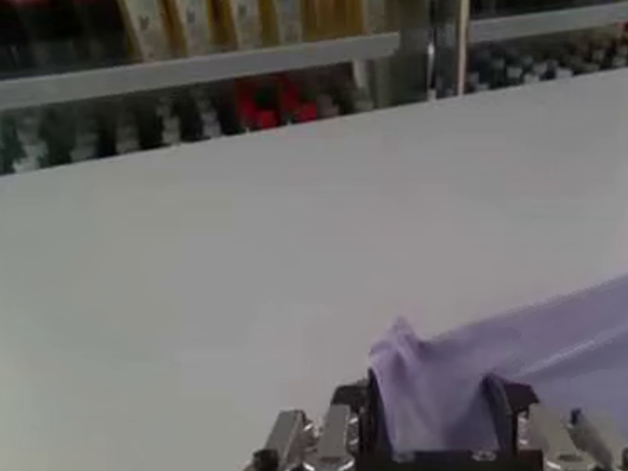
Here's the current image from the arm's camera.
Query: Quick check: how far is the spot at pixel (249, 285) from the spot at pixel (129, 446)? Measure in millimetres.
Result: 90
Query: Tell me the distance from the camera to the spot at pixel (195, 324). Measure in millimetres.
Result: 251
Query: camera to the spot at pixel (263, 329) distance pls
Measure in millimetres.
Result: 244
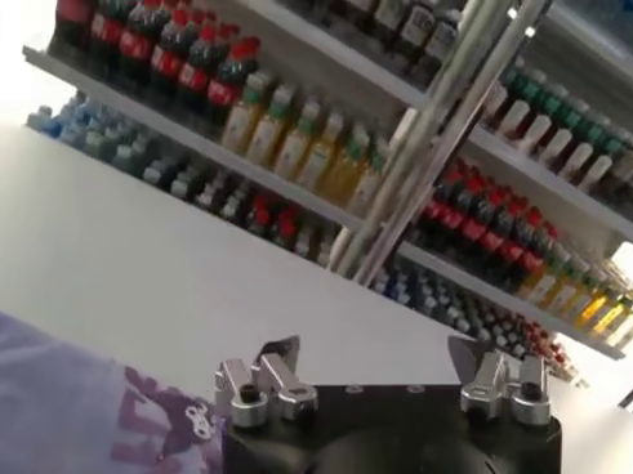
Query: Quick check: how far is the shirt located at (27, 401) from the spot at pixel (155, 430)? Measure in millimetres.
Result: 79
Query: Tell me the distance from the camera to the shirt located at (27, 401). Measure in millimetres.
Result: 280
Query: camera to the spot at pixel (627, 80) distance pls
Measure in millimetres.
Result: 1095
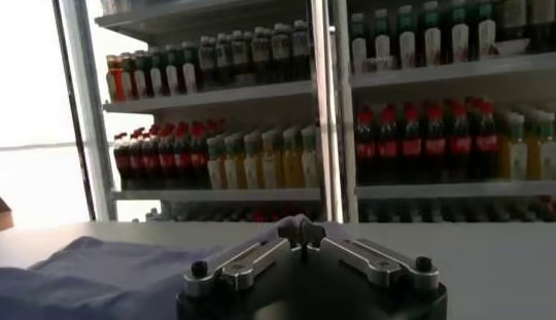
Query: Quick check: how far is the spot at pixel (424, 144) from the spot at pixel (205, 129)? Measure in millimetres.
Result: 792
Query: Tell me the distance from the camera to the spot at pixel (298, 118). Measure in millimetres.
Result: 1478
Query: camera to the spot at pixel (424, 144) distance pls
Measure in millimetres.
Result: 1047
